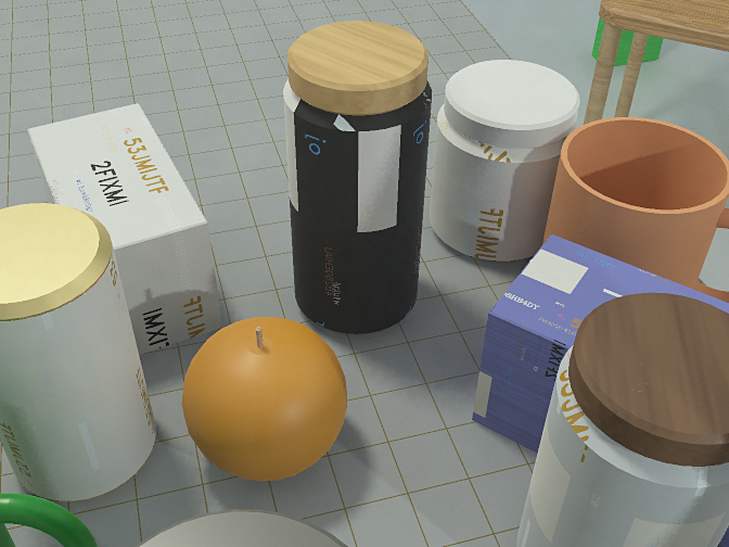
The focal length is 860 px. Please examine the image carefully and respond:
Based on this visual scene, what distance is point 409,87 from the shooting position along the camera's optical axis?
0.368 m

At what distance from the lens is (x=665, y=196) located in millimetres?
481

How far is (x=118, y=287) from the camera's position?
338mm

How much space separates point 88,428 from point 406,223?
0.172 m

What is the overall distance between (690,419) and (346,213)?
190 millimetres

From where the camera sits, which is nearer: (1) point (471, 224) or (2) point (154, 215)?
(2) point (154, 215)

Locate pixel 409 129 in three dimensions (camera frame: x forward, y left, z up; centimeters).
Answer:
(37.9, -2.0, 6.3)

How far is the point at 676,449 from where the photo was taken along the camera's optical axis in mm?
257

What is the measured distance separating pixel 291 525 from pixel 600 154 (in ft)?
1.085

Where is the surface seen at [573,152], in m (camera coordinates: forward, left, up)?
(0.458, -0.111, 0.064)

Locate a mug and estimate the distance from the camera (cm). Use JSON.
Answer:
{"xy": [655, 181], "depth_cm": 48.0}

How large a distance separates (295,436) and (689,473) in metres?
0.156

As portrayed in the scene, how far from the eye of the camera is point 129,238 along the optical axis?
0.404m

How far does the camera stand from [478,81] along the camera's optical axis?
474 mm

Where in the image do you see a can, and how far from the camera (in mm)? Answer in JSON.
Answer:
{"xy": [49, 346], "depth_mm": 315}

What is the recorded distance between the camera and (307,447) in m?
0.360

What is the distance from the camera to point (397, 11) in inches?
29.53

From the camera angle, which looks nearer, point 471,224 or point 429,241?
point 471,224

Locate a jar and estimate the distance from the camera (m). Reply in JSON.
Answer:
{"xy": [357, 172], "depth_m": 0.383}

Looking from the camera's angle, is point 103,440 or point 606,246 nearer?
point 103,440
